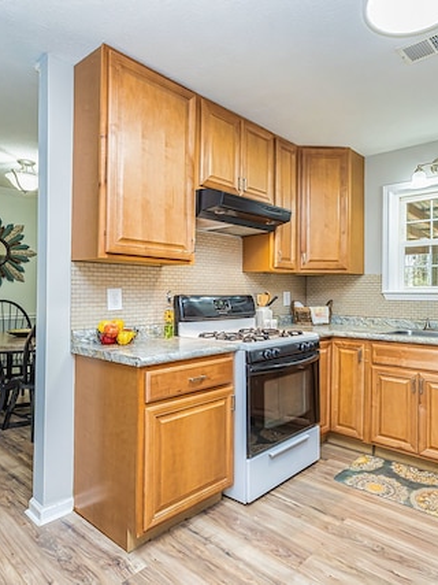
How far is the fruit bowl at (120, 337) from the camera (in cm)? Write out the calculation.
Opposite edges: (96, 336), (136, 336)
Physical size ≈ 20.8 cm
Apparent size = 136 − 96 = 40 px
Focal length ≈ 410 px
Depth = focal length × physical size ÷ apparent size = 410 × 20.8 ÷ 40 = 213.2 cm
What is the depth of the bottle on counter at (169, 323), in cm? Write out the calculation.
Opposite edges: (169, 308), (169, 338)
Physical size ≈ 19.0 cm
Apparent size = 338 − 308 = 30 px
Depth = focal length × physical size ÷ apparent size = 410 × 19.0 ÷ 30 = 259.7 cm
